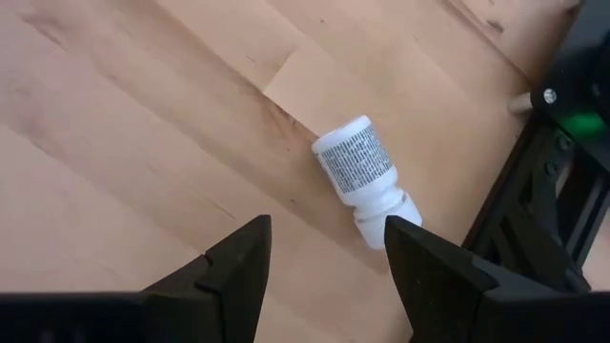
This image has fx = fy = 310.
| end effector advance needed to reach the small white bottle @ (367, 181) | 5.3 cm |
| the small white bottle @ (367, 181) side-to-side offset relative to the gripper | 2.2 cm to the right |
